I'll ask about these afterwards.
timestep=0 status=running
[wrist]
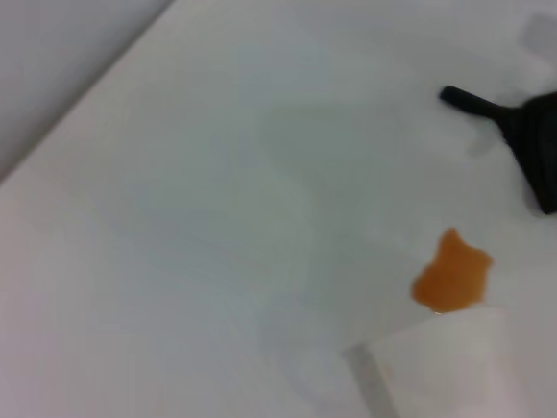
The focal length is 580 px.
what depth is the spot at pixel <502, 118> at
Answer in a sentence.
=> The spot at pixel <502, 118> sits about 44.2 cm away.
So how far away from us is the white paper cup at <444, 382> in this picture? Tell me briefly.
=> Approximately 34.1 cm.
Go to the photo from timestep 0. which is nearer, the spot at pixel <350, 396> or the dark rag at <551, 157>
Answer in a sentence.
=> The spot at pixel <350, 396> is closer to the camera.
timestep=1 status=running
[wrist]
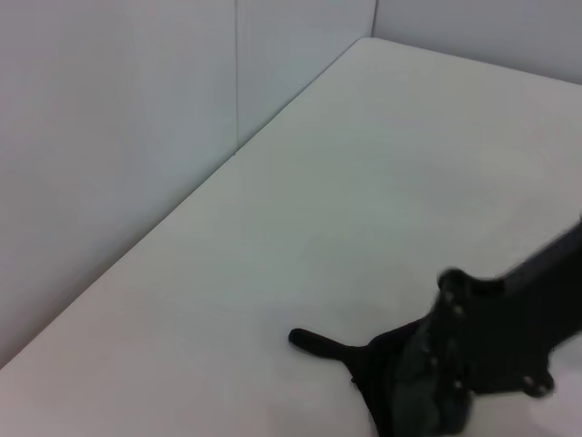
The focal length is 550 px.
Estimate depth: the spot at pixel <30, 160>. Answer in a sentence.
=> Its depth is about 36.4 cm.
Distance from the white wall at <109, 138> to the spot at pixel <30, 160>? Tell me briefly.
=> Roughly 7.1 cm.
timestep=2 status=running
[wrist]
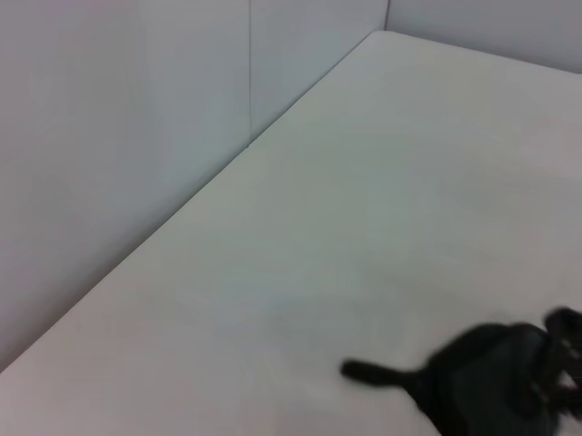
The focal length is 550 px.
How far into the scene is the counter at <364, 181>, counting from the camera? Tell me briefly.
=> Depth: 56.7 cm.
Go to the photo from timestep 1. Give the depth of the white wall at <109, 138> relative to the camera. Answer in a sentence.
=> That's 42.3 cm.
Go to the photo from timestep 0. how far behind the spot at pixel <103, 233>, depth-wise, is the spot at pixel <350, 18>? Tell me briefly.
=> Just about 11.5 cm.
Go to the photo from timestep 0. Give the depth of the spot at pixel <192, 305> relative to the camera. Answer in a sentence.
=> The camera is 36.2 cm from the spot at pixel <192, 305>.
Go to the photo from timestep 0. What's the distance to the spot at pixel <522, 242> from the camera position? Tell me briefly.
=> 39.2 cm.
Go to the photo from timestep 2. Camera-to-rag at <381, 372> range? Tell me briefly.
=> About 39.9 cm from the camera.
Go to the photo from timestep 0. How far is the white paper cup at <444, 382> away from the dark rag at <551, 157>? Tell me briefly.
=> Around 17.8 cm, point to point.
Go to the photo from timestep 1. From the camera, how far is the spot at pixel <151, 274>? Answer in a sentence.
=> Its depth is about 46.6 cm.
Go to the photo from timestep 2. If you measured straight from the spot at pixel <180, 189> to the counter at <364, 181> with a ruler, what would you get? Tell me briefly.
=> 18.5 cm or so.
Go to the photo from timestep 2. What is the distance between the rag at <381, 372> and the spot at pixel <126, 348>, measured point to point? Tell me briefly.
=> roughly 18.5 cm
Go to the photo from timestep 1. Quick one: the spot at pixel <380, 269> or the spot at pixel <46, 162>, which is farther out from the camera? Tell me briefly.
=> The spot at pixel <380, 269>, by depth.
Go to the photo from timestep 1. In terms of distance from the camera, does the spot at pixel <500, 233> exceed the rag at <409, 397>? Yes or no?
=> yes
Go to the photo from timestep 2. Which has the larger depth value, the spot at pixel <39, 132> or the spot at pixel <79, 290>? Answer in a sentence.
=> I'd go with the spot at pixel <79, 290>.
